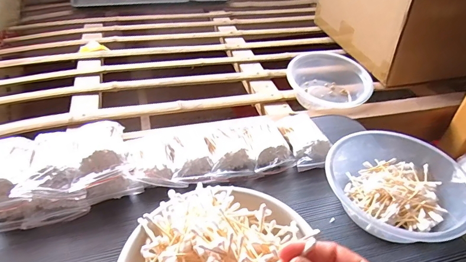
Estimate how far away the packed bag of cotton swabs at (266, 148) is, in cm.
51.1
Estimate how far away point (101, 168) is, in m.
0.415
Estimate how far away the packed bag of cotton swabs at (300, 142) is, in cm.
51.3
